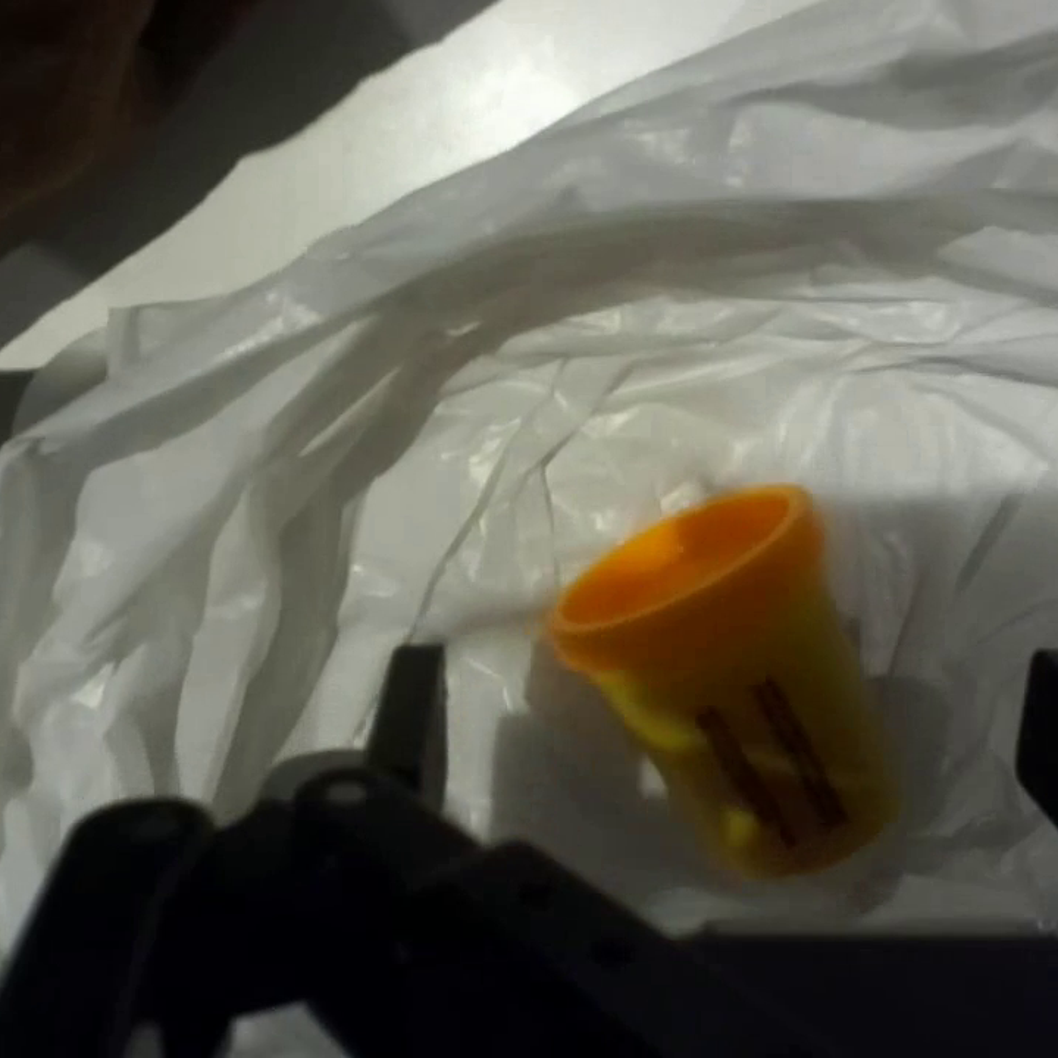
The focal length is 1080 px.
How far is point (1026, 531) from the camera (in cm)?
19.8
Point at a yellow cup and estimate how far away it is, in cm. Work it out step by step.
Pixel: (750, 704)
Endpoints: (660, 521), (811, 873)
Size in pixels = sqrt((811 - 660)**2 + (873 - 521)**2) = 383 px
True size ~ 6.6 cm
Depth = focal length * true size / size in pixels = 1080 * 6.6 / 383 = 18.6 cm
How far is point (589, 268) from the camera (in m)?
0.191
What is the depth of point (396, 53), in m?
0.208
